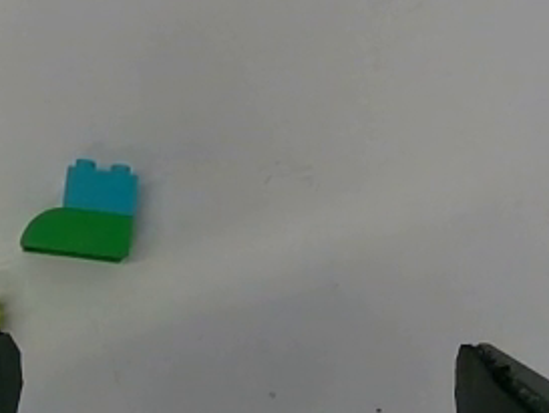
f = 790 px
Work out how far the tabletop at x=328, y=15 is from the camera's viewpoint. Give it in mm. It's 434 mm away.
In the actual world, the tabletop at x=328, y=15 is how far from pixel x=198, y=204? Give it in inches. 5.0 in or so.
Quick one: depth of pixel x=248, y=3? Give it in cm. Approximately 42.2 cm.
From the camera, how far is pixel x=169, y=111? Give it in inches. 15.8 in or so.
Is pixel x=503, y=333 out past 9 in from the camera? yes
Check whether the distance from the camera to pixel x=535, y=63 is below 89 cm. yes
